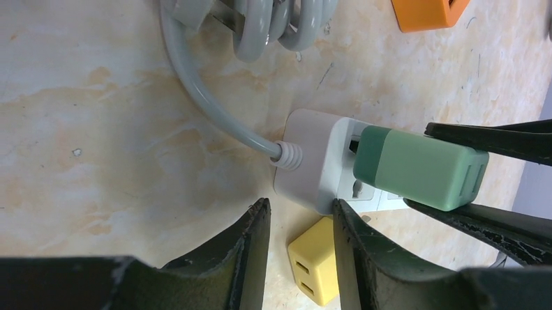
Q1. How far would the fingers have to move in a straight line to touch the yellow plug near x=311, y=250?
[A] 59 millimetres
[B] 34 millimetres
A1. [B] 34 millimetres

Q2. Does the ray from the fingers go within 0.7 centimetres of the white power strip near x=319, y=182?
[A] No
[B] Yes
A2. [A] No

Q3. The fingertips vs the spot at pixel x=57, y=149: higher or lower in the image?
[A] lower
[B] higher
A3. [A] lower

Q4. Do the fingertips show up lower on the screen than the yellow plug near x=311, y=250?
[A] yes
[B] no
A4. [B] no

